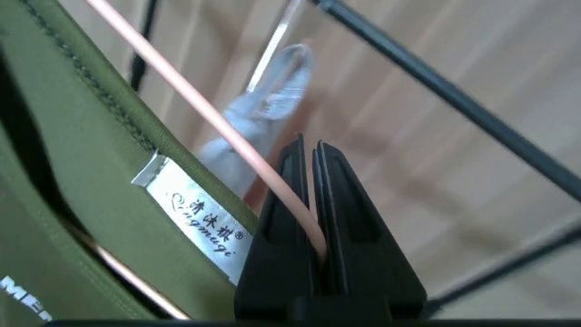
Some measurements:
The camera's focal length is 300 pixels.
Query: From the camera, how far is the spot at pixel (507, 306)? I need it in meters. Round it. Tell me briefly.
Result: Close to 0.77m.
Query: Tell me how far into the scene the spot at pixel (516, 50) sits, measured from the camera. I need it in meters. Round it. Tell me briefly.
Result: About 0.47m.
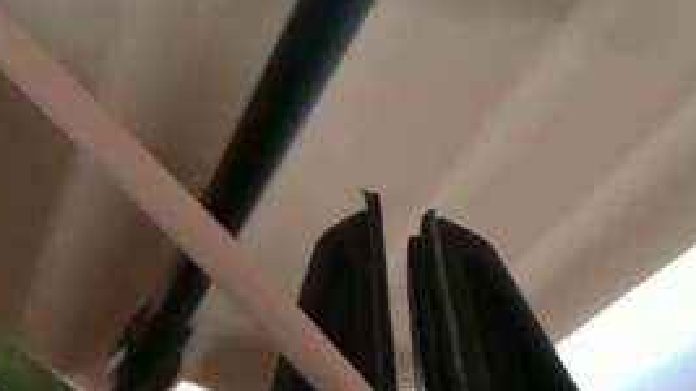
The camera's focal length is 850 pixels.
Query: From the camera, how far is the spot at pixel (467, 209)? I need it in meters. Round it. Tell me briefly.
Result: Close to 0.88m.
Query: Tell me how far into the scene the spot at pixel (384, 37) sits, measured from the camera. I need it in meters. Round it. Tell me briefly.
Result: About 0.66m.
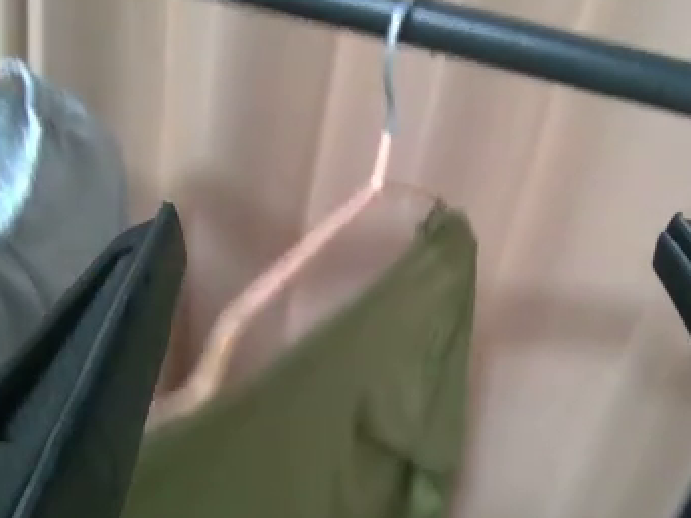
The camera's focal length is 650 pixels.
Query: From the camera, how far is the spot at pixel (595, 293)? I need it in meters. Round it. Tell me briefly.
Result: Close to 0.56m.
Query: Tell me how far into the scene the spot at pixel (133, 35) sits, measured from the camera. I need it in meters. Round it. Tell me briefly.
Result: About 0.50m.
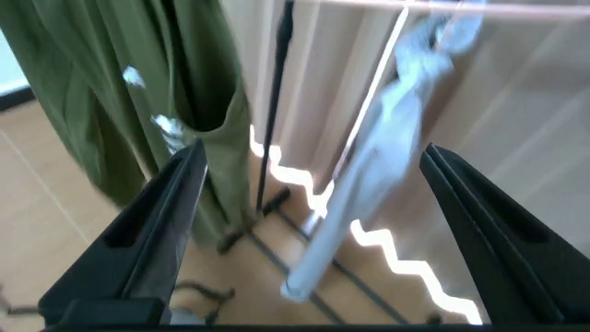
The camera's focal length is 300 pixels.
Query: From the camera, how far is the spot at pixel (289, 117)? I need it in meters. Round it. Tell me briefly.
Result: Close to 0.93m.
Query: Tell me how far into the scene the spot at pixel (416, 272) sits, measured from the camera. I need it in meters. Round it. Tell me briefly.
Result: About 1.07m.
